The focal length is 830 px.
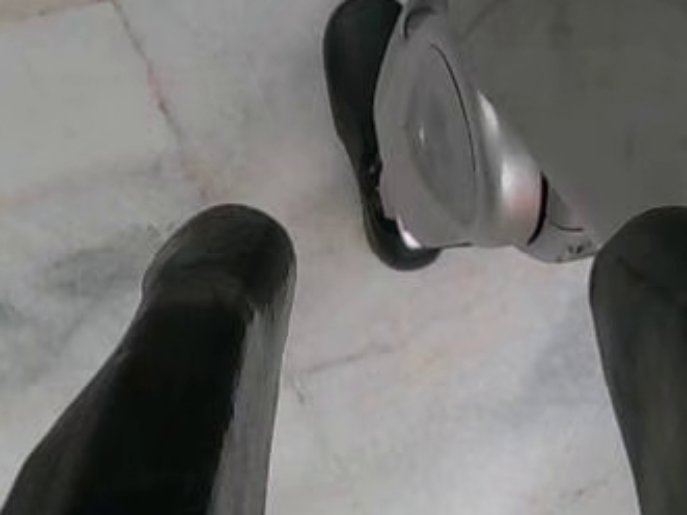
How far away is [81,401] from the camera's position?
6.9 cm

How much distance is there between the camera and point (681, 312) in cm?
7.9

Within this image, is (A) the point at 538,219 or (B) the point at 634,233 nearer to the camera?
(B) the point at 634,233

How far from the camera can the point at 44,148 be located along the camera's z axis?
21.63 inches

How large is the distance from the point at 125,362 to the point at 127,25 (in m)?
0.501

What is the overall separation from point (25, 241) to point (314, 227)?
0.194 m

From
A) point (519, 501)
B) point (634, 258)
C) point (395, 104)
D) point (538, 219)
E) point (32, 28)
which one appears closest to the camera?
point (634, 258)

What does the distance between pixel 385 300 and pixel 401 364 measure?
5.1 centimetres

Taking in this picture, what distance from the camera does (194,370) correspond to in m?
0.069

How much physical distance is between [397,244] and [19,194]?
25.3 cm

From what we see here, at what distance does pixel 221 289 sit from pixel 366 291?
509mm

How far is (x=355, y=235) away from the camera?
0.577 meters

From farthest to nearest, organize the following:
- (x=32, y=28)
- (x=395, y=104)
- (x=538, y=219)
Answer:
(x=32, y=28) > (x=395, y=104) > (x=538, y=219)

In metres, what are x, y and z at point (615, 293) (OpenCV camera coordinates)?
(0.031, 0.004, 0.093)

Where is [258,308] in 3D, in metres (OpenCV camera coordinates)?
(-0.008, 0.005, 0.083)

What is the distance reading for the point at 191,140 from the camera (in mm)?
554

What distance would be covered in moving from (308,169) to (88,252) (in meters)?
0.159

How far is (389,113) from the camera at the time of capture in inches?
13.30

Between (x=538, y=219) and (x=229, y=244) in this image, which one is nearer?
(x=229, y=244)

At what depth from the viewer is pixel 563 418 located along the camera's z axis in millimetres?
621

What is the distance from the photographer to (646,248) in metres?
0.089

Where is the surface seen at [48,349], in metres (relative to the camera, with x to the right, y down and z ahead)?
(-0.204, 0.064, 0.586)

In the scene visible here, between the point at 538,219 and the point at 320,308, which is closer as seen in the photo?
the point at 538,219
